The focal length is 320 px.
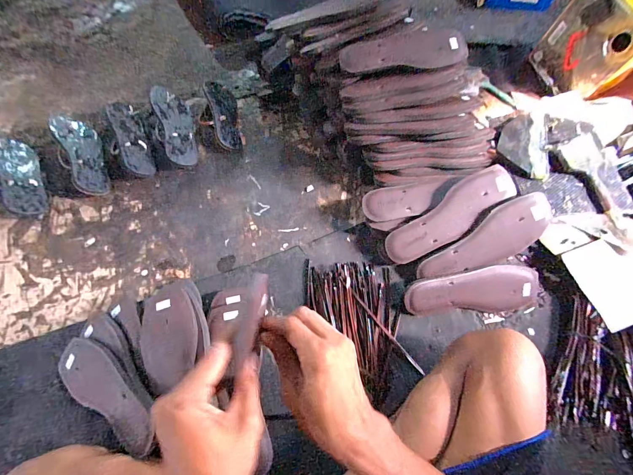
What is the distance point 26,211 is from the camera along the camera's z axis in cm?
67.6

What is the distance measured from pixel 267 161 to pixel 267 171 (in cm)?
2.7

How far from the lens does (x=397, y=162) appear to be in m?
0.641

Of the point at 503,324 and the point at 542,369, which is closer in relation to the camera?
the point at 542,369

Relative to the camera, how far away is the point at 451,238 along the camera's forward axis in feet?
1.924

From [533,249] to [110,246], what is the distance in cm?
88.1

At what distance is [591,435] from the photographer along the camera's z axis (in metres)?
0.501

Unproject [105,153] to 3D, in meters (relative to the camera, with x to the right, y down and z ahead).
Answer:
(-0.498, -0.199, 0.744)

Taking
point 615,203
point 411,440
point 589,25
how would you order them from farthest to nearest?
point 589,25
point 615,203
point 411,440

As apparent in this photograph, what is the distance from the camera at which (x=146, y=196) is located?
28.63 inches

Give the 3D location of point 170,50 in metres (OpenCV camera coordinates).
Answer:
(-0.458, -0.586, 0.990)

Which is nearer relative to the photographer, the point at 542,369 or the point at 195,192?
the point at 542,369

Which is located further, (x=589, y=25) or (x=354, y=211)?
(x=589, y=25)

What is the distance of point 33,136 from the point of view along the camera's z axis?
0.785 m

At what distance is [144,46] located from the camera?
0.993 metres

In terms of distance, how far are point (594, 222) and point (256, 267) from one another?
66.9cm

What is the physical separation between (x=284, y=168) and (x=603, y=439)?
2.488 feet

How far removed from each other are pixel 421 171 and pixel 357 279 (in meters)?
0.254

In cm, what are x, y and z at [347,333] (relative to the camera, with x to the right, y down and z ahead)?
(5.5, 16.6, 55.1)

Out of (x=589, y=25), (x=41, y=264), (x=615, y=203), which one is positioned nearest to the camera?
(x=615, y=203)

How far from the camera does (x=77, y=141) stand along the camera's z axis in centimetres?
73.1

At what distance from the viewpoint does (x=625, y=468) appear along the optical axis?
1.576ft

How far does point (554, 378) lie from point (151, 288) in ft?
2.452
